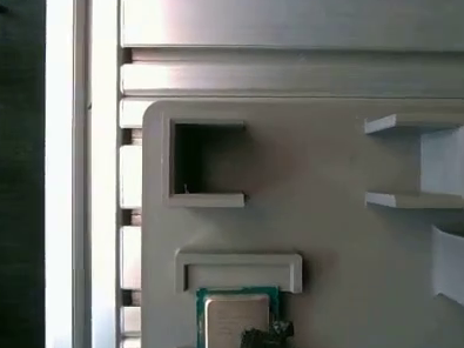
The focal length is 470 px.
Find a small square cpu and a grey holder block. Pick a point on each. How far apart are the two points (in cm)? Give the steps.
Small square cpu: pixel (227, 312), depth ≈ 21.1 cm
Grey holder block: pixel (445, 141), depth ≈ 20.2 cm
Difference in the image plane ≈ 12.2 cm
Depth difference = 21.1 - 20.2 = 0.9 cm
Distance = √(difference in the image plane² + depth difference²) = √(12.2² + 0.9²) = 12.2 cm
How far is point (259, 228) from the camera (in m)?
0.23
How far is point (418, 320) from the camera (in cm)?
22.7
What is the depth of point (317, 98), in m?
0.23
